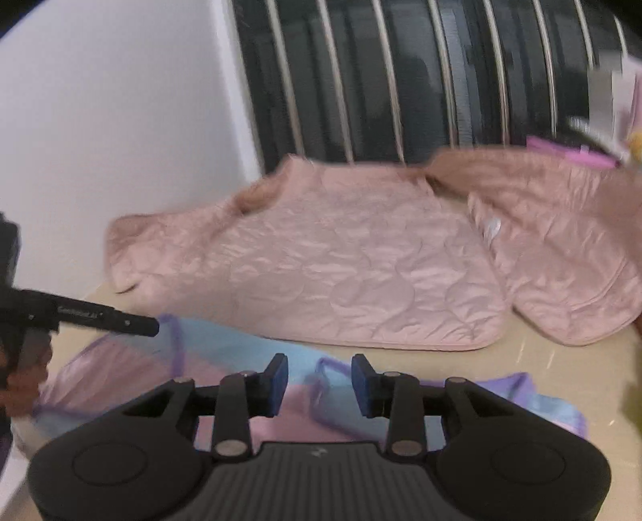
<question>Tell me: the spot at column 210, row 50 or the spot at column 504, row 217, which is nearer the camera?</question>
<answer>The spot at column 504, row 217</answer>
<question>The spot at column 306, row 273 and the spot at column 232, row 227: which is further from the camera?</question>
<answer>The spot at column 232, row 227</answer>
<question>Am I right that the spot at column 363, row 197 is closer to the camera than the spot at column 181, row 390, or not? Yes or no?</question>
<answer>No</answer>
<question>Give the depth of the spot at column 263, row 194 relative to the camera. I need it in inches. No need to be exact.</question>
<answer>Roughly 27in</answer>
<question>Please determine how far apart the spot at column 363, row 197 and the spot at column 181, row 390 are. I need it in inches. No need to be exact.</question>
<answer>Roughly 23in</answer>
